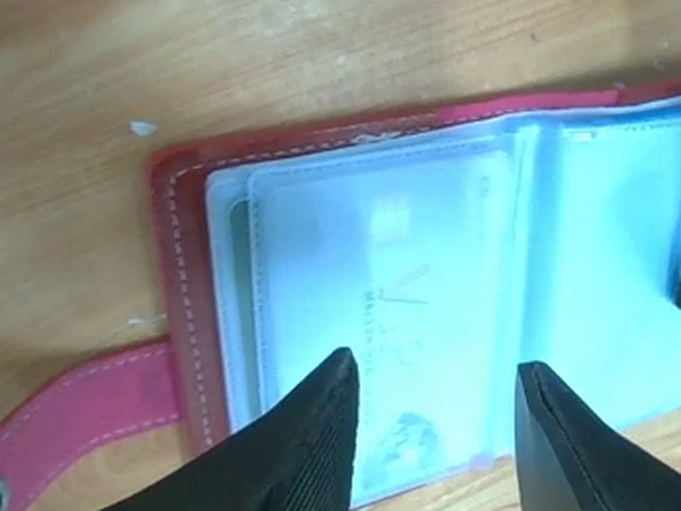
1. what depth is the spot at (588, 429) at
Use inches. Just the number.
4.2
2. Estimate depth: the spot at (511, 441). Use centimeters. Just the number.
22.1
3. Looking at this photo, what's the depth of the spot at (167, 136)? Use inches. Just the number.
6.2
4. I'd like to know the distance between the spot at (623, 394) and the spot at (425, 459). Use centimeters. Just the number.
6.1
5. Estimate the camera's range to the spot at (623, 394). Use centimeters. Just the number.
22.9
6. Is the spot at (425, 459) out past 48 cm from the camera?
nope
